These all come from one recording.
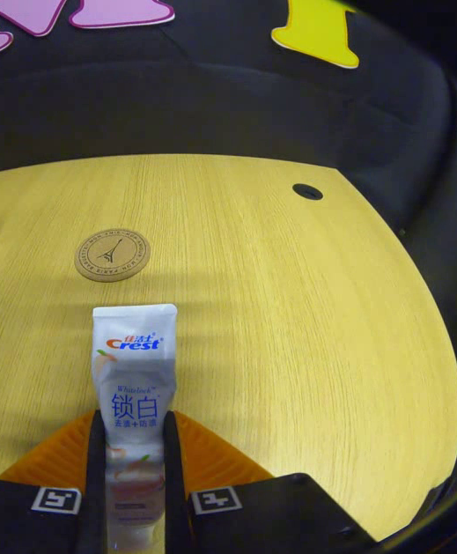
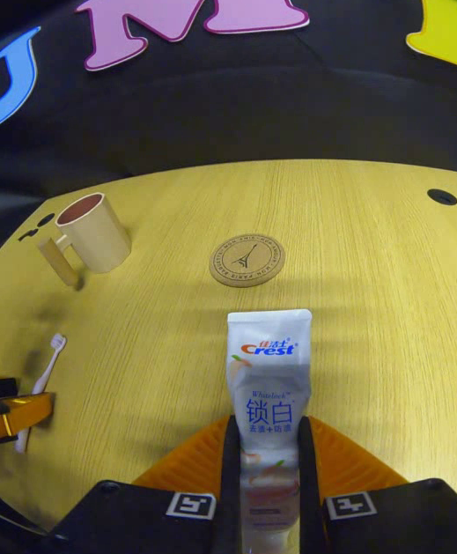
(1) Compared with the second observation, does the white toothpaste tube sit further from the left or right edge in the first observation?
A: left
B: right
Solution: B
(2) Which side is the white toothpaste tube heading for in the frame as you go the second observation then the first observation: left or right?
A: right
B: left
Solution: B
